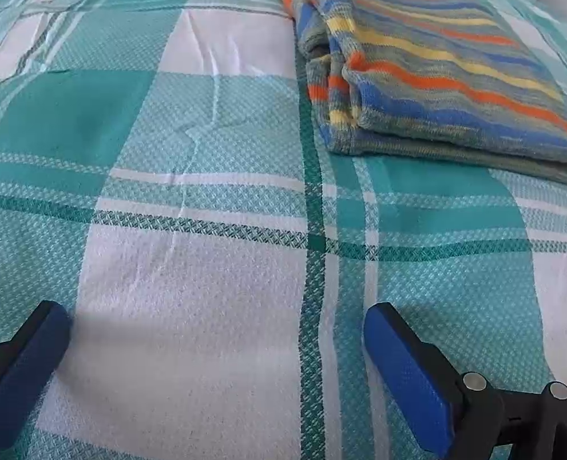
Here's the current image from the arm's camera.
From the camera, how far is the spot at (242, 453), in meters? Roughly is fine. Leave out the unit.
0.08
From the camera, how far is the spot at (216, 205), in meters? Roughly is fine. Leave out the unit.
0.12
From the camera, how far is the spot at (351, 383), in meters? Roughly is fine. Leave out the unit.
0.09
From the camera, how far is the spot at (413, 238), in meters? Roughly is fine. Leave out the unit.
0.12
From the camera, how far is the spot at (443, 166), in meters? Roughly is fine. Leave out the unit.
0.15
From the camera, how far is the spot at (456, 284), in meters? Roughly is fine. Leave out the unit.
0.11
